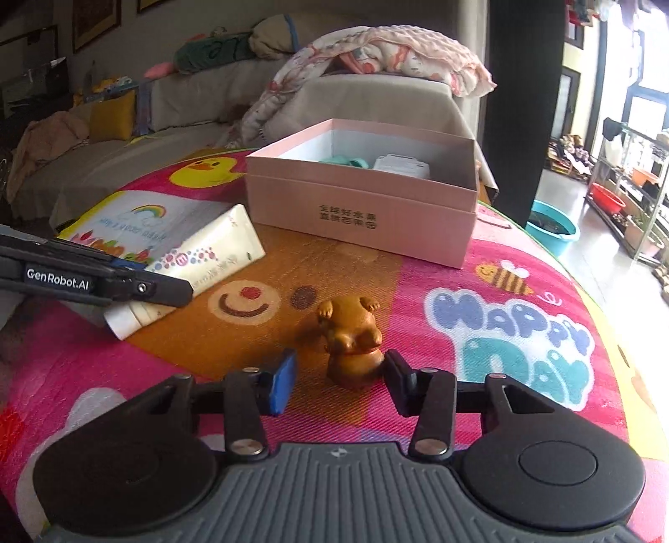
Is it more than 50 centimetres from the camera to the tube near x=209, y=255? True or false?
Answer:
False
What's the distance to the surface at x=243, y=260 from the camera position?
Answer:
Approx. 22.6 centimetres
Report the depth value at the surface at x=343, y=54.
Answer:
Approx. 43.0 centimetres
